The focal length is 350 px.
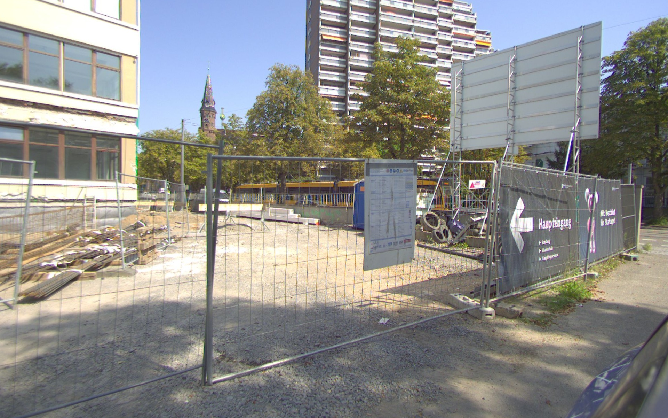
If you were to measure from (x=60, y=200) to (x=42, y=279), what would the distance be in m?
13.7

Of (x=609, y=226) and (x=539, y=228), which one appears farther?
(x=609, y=226)

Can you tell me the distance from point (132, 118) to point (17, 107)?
15.5 ft

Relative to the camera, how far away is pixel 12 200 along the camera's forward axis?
52.5 ft

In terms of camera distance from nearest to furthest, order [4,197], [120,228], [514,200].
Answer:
[514,200]
[120,228]
[4,197]

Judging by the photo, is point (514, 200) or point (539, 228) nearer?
point (514, 200)

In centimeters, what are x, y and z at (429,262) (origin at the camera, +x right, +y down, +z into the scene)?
(240, 133, 833)

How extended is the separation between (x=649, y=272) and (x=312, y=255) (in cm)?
738

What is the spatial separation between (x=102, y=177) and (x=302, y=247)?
14.1 m

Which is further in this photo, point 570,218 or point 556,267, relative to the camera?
point 570,218

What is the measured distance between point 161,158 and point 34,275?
163 feet

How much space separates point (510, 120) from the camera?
12665 mm

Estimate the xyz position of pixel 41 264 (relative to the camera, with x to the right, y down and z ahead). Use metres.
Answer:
(-5.62, 1.11, 6.73)

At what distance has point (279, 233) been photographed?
48.6 ft

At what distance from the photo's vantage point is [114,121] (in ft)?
61.1

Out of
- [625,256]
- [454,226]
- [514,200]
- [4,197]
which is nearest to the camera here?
[514,200]

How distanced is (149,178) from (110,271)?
61.7 m

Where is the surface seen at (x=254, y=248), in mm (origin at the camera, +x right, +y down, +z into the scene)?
(-2215, 1221, 10158)

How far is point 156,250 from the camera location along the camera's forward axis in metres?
8.91

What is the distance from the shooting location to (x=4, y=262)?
7.07 m

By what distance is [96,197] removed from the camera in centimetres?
1801

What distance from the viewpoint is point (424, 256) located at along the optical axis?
9134mm

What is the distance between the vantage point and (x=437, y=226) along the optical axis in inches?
473
